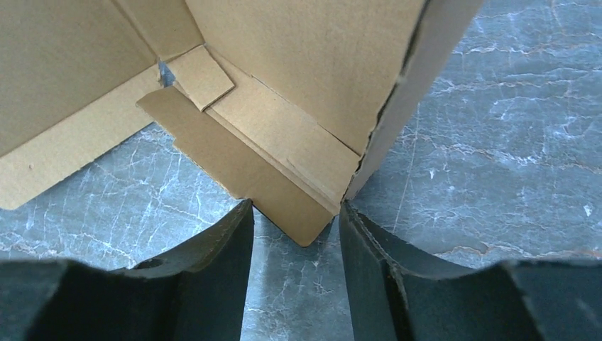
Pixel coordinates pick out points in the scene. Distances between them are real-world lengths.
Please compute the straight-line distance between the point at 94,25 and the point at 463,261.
0.212 m
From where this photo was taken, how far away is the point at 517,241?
0.146 m
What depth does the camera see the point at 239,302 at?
0.103 m
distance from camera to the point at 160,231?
0.171 m
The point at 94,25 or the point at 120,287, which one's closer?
the point at 120,287
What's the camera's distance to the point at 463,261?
0.148 m
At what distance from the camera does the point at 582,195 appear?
0.147 m
